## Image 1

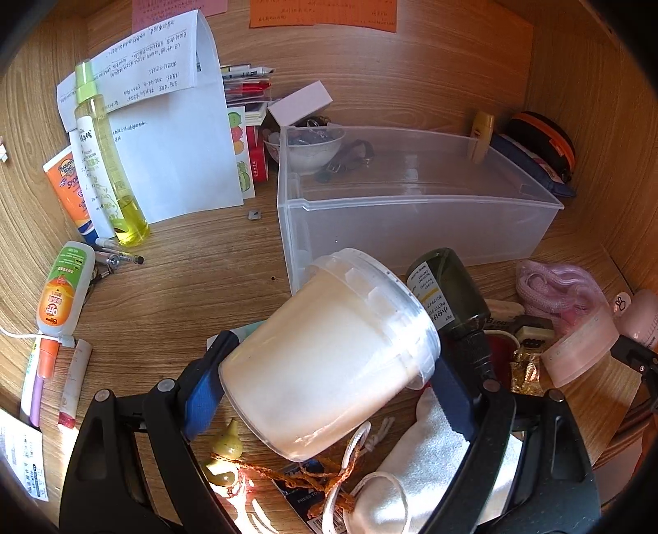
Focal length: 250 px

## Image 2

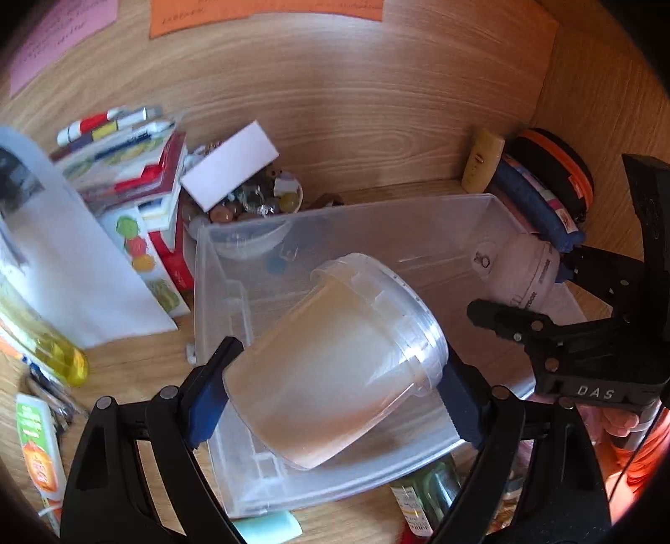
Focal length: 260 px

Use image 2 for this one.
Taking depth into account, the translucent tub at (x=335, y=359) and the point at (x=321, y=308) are 2cm apart.
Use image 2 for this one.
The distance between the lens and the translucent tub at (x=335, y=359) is 8cm.
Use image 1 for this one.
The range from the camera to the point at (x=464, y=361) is 8cm.
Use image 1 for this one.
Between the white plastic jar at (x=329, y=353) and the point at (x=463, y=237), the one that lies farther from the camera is the point at (x=463, y=237).
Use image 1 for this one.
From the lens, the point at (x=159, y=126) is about 18cm away.
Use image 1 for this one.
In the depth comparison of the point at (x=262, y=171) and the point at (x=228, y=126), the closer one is the point at (x=228, y=126).
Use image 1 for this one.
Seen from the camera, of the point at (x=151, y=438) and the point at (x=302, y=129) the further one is the point at (x=302, y=129).
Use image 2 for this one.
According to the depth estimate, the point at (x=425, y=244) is 23cm from the camera.
